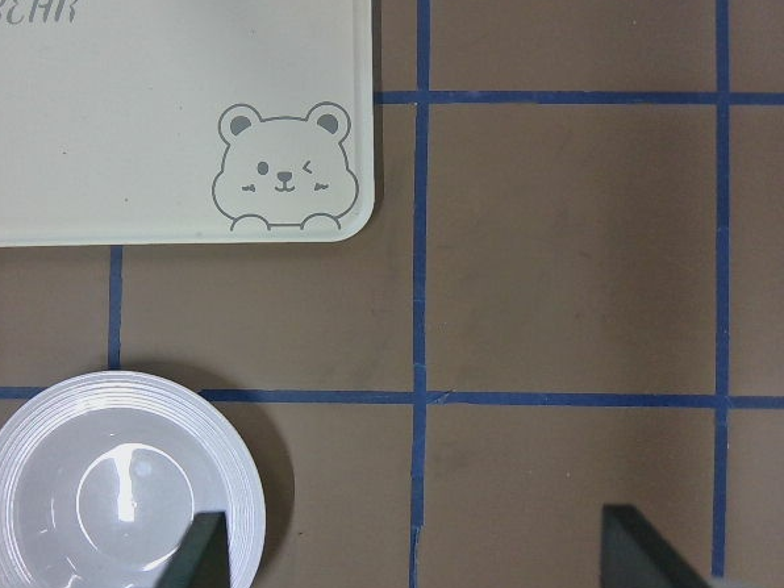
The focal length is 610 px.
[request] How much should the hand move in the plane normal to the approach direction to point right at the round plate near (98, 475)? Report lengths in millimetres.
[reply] Move the gripper 226 millimetres left and 117 millimetres down.
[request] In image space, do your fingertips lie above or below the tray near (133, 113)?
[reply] In the photo, the fingertips are below the tray near (133, 113).
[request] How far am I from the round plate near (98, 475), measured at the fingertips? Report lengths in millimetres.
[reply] My estimate: 404 millimetres.
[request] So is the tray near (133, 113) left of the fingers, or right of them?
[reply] Looks like left.
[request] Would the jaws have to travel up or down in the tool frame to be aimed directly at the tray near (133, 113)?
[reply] To aim directly at the tray near (133, 113), the end effector must shift, in its own frame, up.
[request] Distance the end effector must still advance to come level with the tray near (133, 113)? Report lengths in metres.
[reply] I'd say 0.350 metres.
